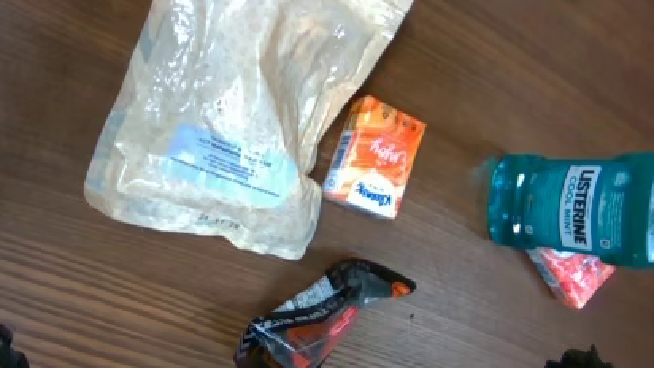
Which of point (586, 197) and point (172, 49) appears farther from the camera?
point (586, 197)

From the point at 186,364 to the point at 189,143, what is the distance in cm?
14.6

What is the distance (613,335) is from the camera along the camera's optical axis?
0.51 m

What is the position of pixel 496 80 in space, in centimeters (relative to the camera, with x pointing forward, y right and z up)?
(43.6, 13.9, 8.6)

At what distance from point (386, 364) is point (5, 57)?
332 millimetres

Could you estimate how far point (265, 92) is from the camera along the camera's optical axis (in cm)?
31.5

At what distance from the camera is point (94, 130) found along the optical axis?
30.4cm

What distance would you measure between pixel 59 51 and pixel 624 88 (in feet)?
1.59

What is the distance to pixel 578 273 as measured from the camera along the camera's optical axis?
0.44 m

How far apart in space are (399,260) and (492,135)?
0.13 meters

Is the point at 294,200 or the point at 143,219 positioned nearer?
the point at 143,219

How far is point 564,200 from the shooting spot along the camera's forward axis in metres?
0.37

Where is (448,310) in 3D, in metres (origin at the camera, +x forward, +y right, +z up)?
(0.422, 0.098, -0.103)

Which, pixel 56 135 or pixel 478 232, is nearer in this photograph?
pixel 56 135

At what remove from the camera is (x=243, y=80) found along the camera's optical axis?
1.021ft

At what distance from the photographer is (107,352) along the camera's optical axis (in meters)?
0.31

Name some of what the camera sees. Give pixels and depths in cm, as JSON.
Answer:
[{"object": "bottle", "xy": [583, 208], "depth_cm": 35.8}]

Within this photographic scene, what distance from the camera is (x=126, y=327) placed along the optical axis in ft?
1.03
